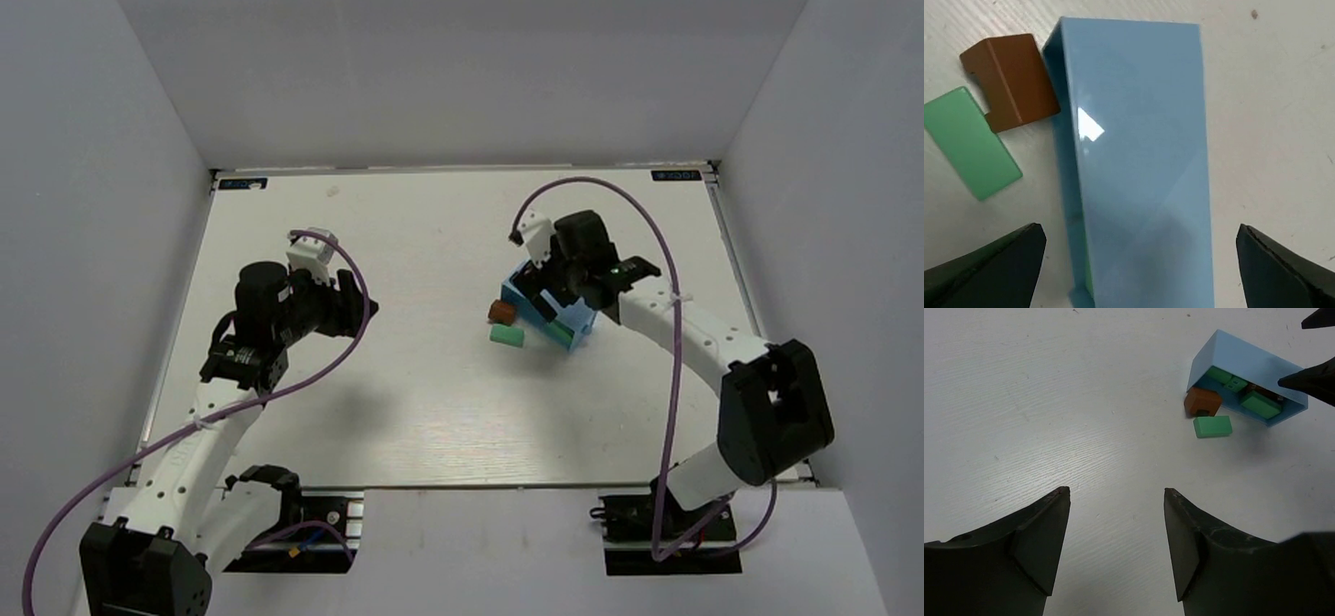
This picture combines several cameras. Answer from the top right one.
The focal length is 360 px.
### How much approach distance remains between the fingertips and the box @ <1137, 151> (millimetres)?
Around 46 mm.

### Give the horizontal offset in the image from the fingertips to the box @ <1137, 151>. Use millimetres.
3 mm left.

